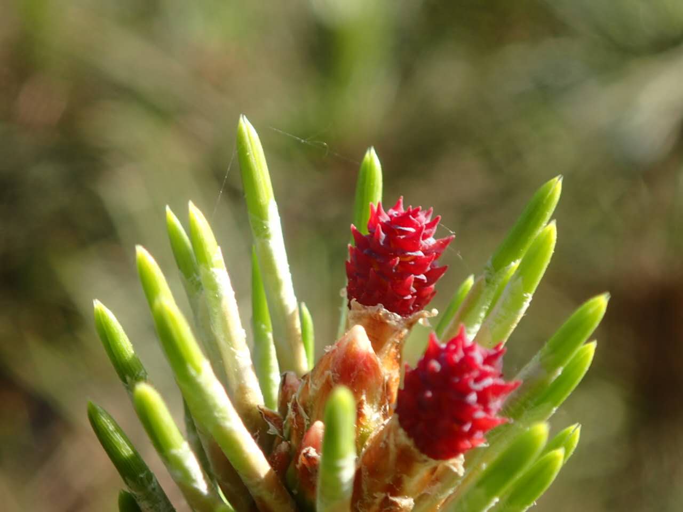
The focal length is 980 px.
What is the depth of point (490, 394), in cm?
3.8
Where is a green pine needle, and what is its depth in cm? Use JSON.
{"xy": [270, 248], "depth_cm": 4.8}
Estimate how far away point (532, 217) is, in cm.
4.6
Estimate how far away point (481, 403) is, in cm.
3.8
